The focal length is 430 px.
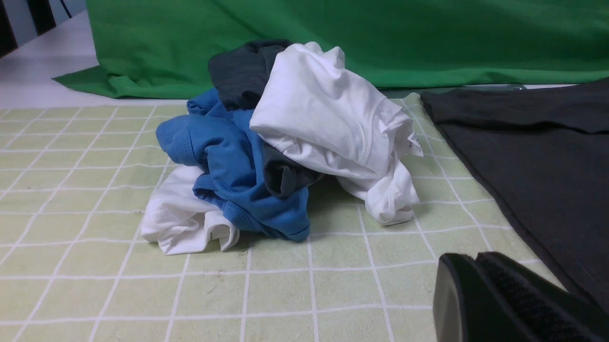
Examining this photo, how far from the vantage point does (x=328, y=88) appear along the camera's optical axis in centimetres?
39.1

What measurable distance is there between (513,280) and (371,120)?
0.995 feet

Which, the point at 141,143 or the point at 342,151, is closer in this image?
the point at 342,151

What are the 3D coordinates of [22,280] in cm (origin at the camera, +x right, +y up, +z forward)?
(-20.9, -7.7, 31.8)

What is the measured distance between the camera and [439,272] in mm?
117

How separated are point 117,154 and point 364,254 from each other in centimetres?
29.6

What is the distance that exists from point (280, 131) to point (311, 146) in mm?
29

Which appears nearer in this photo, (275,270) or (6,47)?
(275,270)

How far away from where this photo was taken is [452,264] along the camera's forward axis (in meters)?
0.107

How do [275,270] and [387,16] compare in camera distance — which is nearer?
[275,270]

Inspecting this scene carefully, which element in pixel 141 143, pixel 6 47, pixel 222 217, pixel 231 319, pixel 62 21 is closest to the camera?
pixel 231 319

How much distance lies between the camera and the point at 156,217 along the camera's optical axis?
1.122ft

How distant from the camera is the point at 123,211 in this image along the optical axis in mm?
387

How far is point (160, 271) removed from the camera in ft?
1.069

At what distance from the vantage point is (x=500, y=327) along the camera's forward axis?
0.082m

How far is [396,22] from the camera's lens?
59.9 cm

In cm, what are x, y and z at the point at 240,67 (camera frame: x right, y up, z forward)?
(-6.7, 11.2, 44.3)

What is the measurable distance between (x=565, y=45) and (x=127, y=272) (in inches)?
25.19

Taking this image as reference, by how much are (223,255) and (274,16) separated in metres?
0.380

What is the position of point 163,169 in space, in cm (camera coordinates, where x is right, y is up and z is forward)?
(-14.7, 0.7, 44.5)

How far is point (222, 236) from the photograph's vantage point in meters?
0.345

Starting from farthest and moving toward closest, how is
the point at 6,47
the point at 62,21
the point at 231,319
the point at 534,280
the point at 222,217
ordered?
1. the point at 62,21
2. the point at 6,47
3. the point at 222,217
4. the point at 231,319
5. the point at 534,280

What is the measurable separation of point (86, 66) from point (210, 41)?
0.239m
